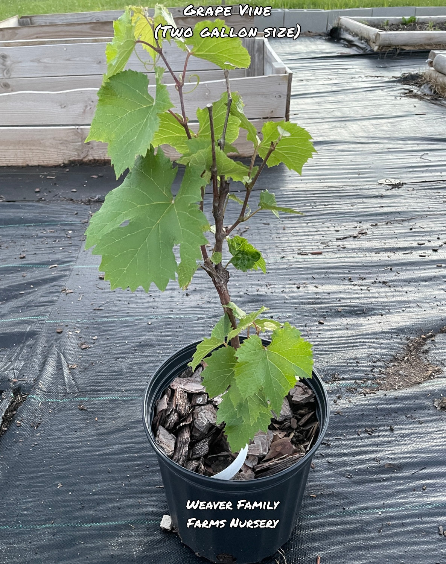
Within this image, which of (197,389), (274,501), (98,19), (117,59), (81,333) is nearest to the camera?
(117,59)

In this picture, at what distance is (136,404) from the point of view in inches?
70.7

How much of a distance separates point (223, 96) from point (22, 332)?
68.6 inches

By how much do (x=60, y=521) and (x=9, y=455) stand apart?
0.36 meters

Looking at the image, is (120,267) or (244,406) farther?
(244,406)

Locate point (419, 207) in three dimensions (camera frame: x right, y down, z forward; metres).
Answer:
(1.36, -0.52, 2.90)

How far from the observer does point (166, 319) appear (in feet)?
7.09

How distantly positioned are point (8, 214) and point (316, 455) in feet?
8.62

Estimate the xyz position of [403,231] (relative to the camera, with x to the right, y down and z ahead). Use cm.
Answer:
(116, -32, 269)

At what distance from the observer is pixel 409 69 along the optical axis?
5.62m

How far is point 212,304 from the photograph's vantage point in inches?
88.3

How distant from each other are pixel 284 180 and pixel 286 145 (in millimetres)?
2515

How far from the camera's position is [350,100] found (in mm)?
4621

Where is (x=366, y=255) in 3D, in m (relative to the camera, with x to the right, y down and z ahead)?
(0.87, -0.16, 2.53)

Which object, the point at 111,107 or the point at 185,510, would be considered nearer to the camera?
the point at 111,107

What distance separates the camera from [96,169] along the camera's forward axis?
3564mm

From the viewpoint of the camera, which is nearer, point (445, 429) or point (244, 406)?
point (244, 406)

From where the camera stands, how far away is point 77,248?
265 cm

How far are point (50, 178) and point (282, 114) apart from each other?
200cm

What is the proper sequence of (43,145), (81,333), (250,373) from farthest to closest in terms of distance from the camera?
(43,145) → (81,333) → (250,373)

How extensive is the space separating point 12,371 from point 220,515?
4.10ft

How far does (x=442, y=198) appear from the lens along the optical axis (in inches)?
117

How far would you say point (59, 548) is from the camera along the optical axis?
1.36m
